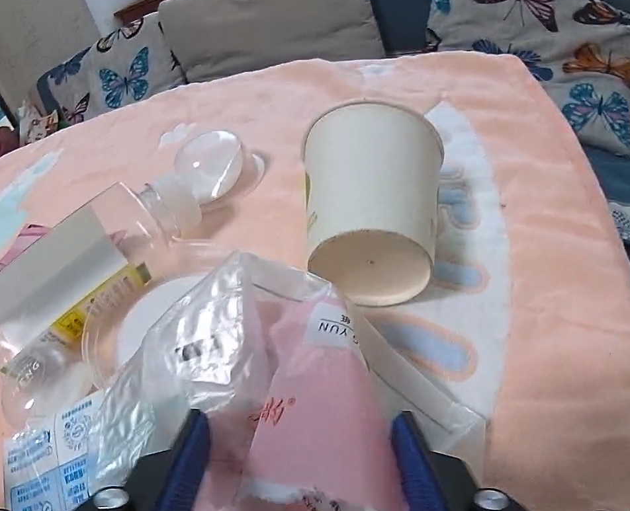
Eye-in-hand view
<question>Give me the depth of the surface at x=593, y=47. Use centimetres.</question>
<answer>72.4</answer>
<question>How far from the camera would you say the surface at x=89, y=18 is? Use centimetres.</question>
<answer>124.5</answer>
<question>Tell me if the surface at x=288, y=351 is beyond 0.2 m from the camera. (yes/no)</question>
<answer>No</answer>
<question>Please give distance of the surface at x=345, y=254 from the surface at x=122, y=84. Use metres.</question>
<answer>1.286</answer>
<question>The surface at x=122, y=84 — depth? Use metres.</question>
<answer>1.133</answer>
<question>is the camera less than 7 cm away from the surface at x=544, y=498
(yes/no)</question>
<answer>No</answer>
